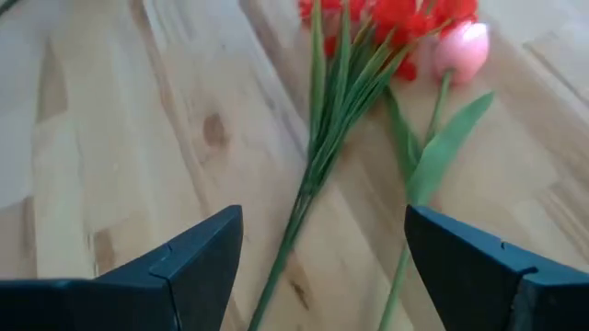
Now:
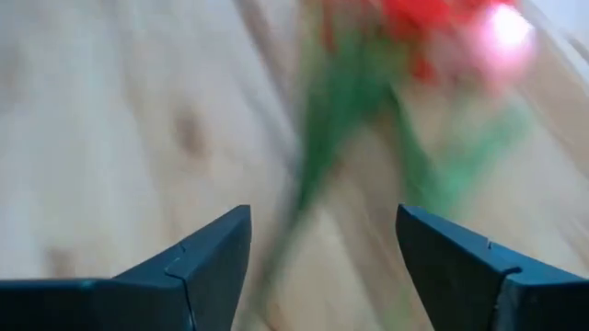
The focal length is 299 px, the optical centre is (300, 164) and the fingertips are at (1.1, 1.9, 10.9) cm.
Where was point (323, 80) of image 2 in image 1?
[325, 80]
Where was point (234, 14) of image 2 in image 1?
[245, 27]
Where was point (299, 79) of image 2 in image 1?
[305, 80]
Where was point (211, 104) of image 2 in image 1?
[230, 104]
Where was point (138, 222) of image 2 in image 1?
[172, 204]
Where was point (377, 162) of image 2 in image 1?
[378, 146]
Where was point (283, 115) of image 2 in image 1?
[294, 111]
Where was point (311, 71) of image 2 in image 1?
[314, 73]
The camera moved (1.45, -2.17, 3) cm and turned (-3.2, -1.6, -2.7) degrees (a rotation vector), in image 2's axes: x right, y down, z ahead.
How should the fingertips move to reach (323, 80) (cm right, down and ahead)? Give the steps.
In image 1: (325, 80)
Lens distortion: small
With the camera's turn undone = (325, 80) rotated by (3.2, 1.6, 2.7) degrees = (338, 63)
Parallax in y = 63 - 80 = -17 px
Pixels from centre = 63 - 164 = -101 px
Depth = (focal length * move down - pixels from centre * move ahead) / parallax = (299 * (-2.17) - (-101) * 3) / (-17) = (-648.83 - (-303)) / (-17) = -345.83 / (-17) = 20.3 cm
Right of the camera = (x - centre x) * depth / focal length = (323 - 300) * 20.3 / 299 = 1.6 cm
Down from the camera = (y - centre y) * depth / focal length = (80 - 164) * 20.3 / 299 = -5.7 cm
From the fingertips = (right, down, depth) - fingertips = (1.6, -5.7, 20.3) - (1.1, 1.9, 10.9) = (0.5, -7.6, 9.4) cm
Between the fingers? no
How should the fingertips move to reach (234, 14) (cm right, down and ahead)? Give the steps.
In image 1: (245, 27)
Lens distortion: small
With the camera's turn undone = (245, 27) rotated by (3.2, 1.6, 2.7) degrees = (259, 5)
Parallax in x = 259 - 234 = 25 px
Pixels from centre = 259 - 300 = -41 px
Depth = (focal length * move right - pixels from centre * move ahead) / parallax = (299 * 1.45 - (-41) * 3) / 25 = (433.55 - (-123)) / 25 = 556.55 / 25 = 22.3 cm
Right of the camera = (x - centre x) * depth / focal length = (234 - 300) * 22.3 / 299 = -4.9 cm
Down from the camera = (y - centre y) * depth / focal length = (14 - 164) * 22.3 / 299 = -11.2 cm
From the fingertips = (right, down, depth) - fingertips = (-4.9, -11.2, 22.3) - (1.1, 1.9, 10.9) = (-6.0, -13.1, 11.4) cm
Between the fingers? no
